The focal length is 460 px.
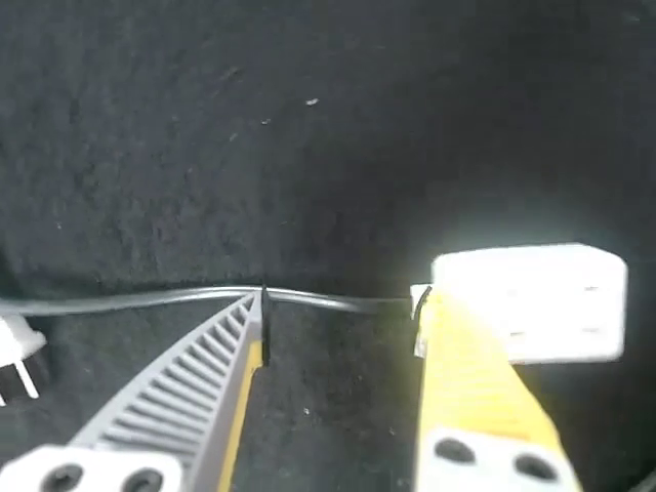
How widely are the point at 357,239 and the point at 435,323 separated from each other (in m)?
0.048

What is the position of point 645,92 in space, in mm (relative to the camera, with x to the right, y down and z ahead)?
(100, -44, 141)

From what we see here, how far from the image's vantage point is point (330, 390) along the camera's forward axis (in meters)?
0.153

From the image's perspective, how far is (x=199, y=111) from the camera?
144 mm

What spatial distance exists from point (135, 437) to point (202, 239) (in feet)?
0.250

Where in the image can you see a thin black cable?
(134,300)

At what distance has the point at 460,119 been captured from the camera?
0.469ft

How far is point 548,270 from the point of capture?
0.417 ft

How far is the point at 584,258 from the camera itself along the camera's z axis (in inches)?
5.05

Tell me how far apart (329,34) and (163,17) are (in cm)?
5.0

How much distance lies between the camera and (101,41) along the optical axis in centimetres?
14.3

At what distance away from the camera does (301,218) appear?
0.147 meters

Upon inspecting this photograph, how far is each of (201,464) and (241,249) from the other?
0.080 m

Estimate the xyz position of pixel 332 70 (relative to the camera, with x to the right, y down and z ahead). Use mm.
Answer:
(5, -51, 142)

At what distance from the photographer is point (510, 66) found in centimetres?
14.1
